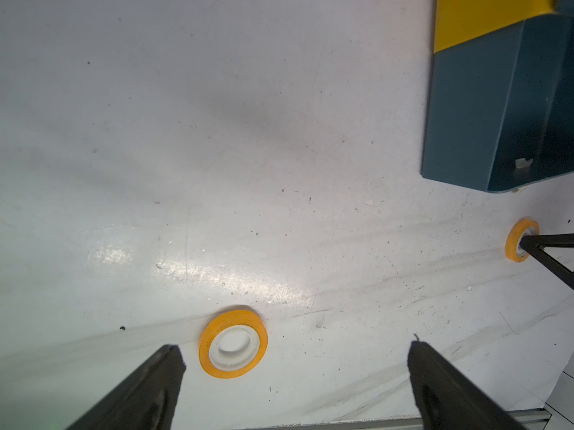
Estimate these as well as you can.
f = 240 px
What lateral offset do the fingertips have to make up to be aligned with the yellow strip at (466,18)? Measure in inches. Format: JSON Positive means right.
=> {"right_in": 4.9}
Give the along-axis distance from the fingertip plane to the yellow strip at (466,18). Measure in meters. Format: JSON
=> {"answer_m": 0.143}
